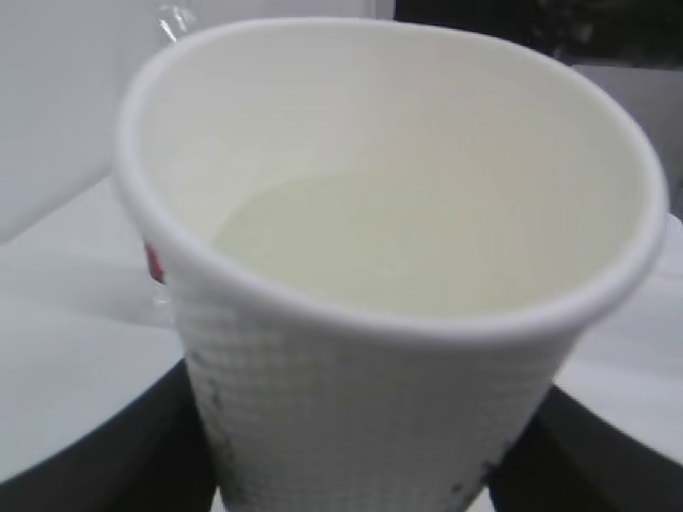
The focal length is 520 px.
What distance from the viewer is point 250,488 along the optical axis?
8.8 centimetres

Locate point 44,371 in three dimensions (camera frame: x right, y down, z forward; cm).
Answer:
(-18.3, 8.2, 32.6)

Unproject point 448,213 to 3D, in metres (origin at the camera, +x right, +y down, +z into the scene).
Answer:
(0.026, -0.006, 0.126)

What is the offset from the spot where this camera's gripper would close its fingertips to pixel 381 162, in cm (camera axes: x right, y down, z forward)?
(0.7, -5.0, 0.6)

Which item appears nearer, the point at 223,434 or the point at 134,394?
the point at 223,434

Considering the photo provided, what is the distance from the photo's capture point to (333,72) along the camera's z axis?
11.5 centimetres

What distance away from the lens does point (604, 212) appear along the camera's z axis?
3.53 inches

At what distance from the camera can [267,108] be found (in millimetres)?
111

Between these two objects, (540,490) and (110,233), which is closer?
(540,490)

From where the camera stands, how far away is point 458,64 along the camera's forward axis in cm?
11.4

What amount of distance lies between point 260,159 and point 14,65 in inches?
17.70

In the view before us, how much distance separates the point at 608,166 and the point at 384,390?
5.8cm

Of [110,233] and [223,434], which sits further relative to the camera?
[110,233]

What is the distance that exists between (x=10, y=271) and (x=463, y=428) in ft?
1.439

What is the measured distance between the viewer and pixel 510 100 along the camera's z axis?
0.110 m

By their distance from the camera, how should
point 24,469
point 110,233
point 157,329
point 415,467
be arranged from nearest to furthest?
point 415,467 < point 24,469 < point 157,329 < point 110,233

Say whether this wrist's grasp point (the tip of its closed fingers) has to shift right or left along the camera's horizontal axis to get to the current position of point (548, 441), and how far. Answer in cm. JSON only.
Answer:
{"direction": "right", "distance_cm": 2.9}

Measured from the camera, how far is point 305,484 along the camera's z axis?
0.260 feet

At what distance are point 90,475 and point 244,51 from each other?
76 mm

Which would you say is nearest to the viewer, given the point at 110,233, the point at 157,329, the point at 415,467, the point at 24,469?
the point at 415,467

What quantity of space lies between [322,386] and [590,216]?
6.0cm

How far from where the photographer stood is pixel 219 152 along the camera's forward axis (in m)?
0.106

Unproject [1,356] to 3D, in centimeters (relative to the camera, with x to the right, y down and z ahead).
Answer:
(-21.5, 7.5, 33.5)

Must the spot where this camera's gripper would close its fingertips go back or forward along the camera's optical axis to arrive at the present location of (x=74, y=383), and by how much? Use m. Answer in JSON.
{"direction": "forward", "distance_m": 0.199}

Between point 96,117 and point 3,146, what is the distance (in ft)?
0.366

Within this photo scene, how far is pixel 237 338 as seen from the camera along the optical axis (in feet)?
0.209

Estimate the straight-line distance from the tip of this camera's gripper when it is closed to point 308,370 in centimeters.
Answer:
6.2
